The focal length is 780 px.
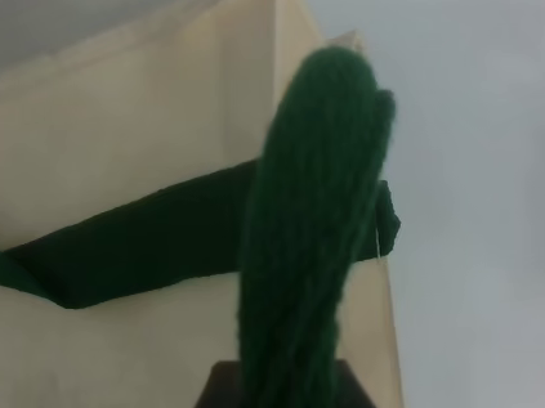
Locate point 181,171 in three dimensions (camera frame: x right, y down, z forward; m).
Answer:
(-0.049, -0.017, 0.417)

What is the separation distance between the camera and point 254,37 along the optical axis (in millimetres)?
427

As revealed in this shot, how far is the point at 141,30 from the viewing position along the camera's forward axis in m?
0.434

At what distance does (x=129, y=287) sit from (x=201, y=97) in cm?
10.9

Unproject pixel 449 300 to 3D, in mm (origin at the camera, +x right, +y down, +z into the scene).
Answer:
(102, 56, 455)

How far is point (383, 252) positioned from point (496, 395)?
0.102 m

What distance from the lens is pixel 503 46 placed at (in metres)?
0.490

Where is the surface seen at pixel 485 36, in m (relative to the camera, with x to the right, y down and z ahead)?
(0.130, -0.102, 0.489)

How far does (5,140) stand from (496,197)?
285mm

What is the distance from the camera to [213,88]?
42.4 centimetres

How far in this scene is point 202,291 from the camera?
1.385 ft

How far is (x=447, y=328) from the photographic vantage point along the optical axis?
0.451 m

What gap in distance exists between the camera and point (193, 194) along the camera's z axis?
382 mm

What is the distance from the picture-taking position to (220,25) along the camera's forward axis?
1.413 feet

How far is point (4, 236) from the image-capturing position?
42.5 cm

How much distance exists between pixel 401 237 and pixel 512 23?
0.504 feet

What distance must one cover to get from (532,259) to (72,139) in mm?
274

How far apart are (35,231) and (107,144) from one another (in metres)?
0.061
